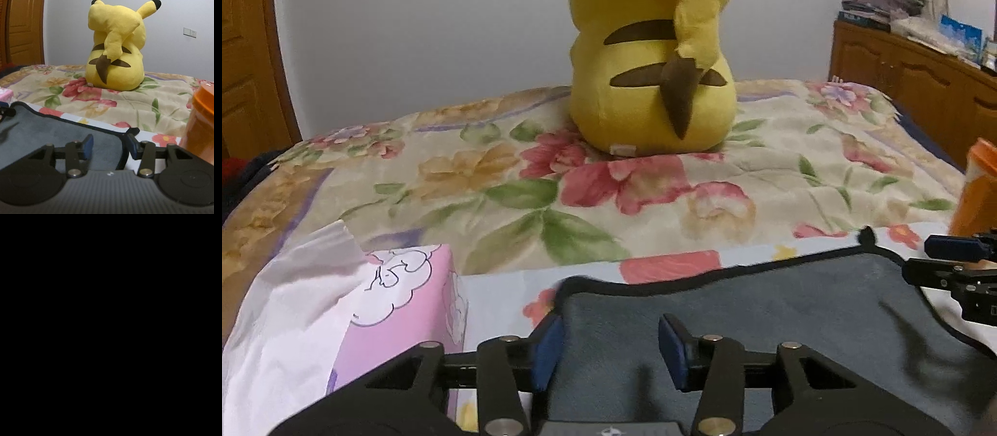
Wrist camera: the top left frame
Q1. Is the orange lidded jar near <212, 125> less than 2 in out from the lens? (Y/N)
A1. N

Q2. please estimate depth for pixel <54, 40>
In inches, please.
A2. 56.7 in

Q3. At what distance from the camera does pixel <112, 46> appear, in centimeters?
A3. 35.4 cm

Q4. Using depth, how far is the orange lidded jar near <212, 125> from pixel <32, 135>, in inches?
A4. 10.5 in

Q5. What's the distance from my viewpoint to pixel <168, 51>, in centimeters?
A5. 114.2 cm

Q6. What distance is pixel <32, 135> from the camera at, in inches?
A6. 7.8 in

